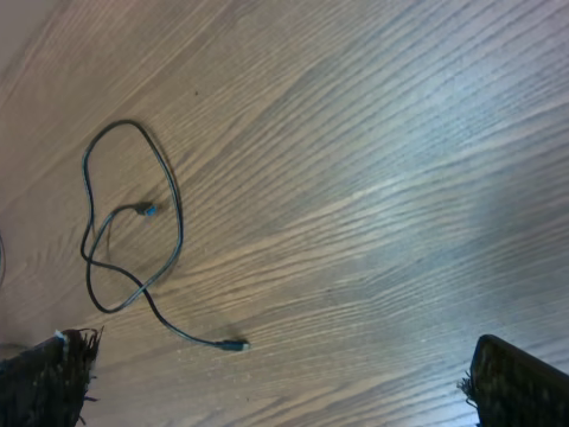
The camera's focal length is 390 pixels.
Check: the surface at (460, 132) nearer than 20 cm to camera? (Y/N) N
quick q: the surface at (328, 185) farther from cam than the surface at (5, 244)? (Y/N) N
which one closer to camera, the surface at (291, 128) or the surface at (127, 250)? the surface at (291, 128)
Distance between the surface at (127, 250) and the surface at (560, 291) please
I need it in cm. I'd say 45.2 cm.
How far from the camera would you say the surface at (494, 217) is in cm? About 29.8 cm.
